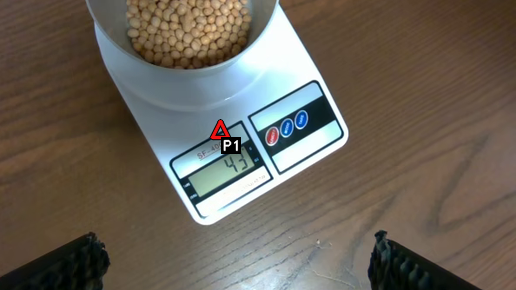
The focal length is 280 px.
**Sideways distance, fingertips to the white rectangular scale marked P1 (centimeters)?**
Left by 1.6 cm

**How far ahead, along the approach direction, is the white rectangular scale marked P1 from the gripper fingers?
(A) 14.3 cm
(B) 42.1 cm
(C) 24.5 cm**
(A) 14.3 cm

